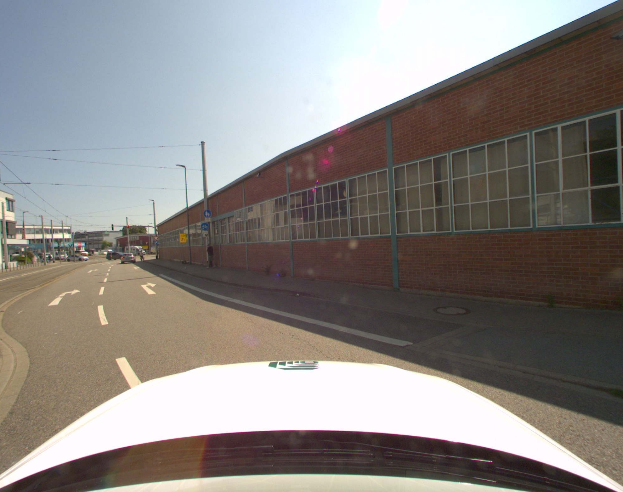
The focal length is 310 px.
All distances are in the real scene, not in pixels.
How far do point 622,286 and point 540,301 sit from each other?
4.04 ft

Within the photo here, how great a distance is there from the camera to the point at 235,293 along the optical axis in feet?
34.4

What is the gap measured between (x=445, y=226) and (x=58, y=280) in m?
23.1

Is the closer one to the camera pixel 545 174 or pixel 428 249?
pixel 545 174

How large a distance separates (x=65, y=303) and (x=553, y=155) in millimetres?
14119

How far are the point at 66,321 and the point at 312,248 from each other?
7967 millimetres

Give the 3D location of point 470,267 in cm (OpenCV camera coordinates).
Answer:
(379, 52, 769)

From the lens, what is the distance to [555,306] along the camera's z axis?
649 cm

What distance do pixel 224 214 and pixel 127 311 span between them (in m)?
12.7

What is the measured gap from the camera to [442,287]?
8219 millimetres

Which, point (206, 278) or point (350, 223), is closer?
point (350, 223)

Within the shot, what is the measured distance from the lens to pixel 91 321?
22.8ft

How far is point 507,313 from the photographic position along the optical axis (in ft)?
21.1

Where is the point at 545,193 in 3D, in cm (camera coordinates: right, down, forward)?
(466, -104, 651)

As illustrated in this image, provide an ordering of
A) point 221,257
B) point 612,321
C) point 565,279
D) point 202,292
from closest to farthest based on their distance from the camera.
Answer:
point 612,321 → point 565,279 → point 202,292 → point 221,257

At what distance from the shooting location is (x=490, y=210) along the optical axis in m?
7.55

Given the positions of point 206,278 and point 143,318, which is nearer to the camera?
point 143,318

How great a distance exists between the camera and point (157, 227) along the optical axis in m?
49.8

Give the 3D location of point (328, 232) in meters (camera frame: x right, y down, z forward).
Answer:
(0.61, -0.53, 12.12)

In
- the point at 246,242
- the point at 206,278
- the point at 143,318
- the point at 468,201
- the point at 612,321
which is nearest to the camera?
the point at 612,321

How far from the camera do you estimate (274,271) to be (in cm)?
1450

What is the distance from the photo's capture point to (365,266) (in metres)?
10.1

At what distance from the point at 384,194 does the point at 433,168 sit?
1623 millimetres
